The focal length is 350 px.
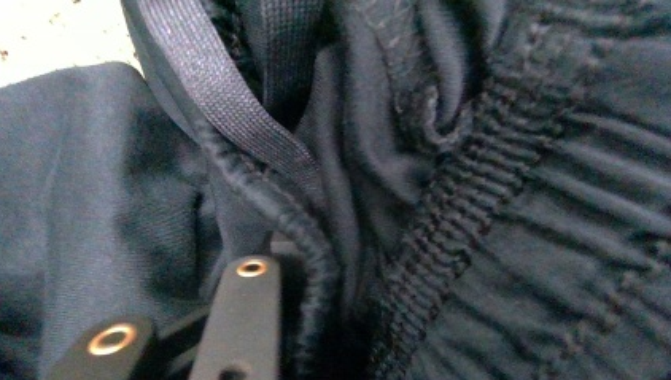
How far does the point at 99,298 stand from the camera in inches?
3.39

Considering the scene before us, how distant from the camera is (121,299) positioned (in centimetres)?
8.6

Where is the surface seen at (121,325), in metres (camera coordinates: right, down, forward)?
(-0.037, 0.023, 0.059)

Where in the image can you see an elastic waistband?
(474,183)

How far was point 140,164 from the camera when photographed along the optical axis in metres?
0.097

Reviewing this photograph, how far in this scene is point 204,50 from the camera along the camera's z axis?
0.076 metres

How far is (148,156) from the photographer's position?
0.100 m

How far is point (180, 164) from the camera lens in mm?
108

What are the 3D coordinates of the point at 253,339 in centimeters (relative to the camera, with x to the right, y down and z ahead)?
(-1.3, 2.4, 5.5)

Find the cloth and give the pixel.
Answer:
[307,255]

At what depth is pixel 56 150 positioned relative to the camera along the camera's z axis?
0.323 feet

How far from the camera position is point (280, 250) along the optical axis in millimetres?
81
